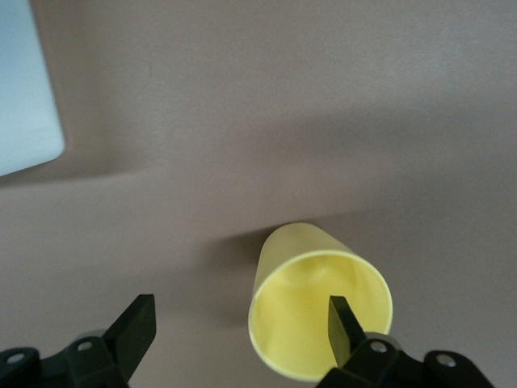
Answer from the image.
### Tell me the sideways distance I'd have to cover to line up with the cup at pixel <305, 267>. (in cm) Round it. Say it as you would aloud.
Four centimetres right.

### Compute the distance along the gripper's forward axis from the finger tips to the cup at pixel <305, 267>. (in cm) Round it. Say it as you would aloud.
Eight centimetres.

